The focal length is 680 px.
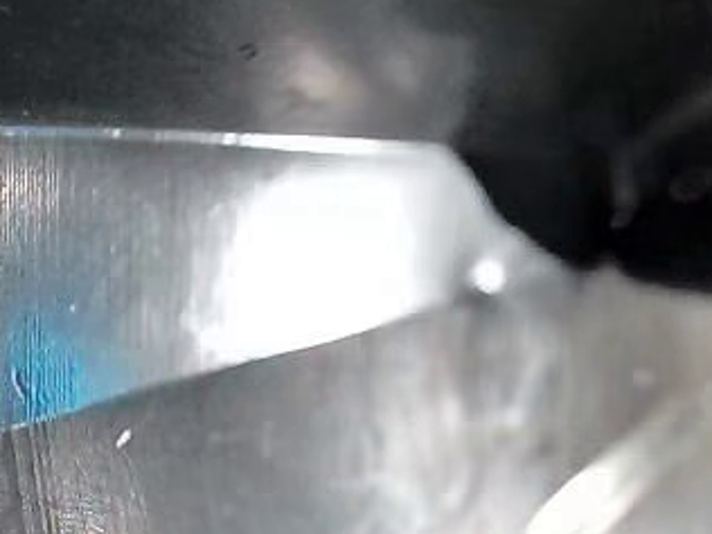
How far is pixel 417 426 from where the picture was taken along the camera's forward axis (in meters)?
0.124

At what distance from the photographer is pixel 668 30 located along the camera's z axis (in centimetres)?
11.3

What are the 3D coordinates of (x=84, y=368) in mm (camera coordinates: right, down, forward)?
(-37, 14, 92)

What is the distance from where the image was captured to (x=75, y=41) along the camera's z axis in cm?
8.6

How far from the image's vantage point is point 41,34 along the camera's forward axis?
0.275ft

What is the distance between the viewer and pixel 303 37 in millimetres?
98

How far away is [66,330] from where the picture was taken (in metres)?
0.093

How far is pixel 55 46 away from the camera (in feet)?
0.283

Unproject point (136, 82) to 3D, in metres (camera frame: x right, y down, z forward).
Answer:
(-0.030, -0.025, 0.096)

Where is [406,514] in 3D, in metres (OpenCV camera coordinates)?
(0.009, 0.043, 0.116)

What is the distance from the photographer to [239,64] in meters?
0.098

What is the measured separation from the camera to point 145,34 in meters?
0.088
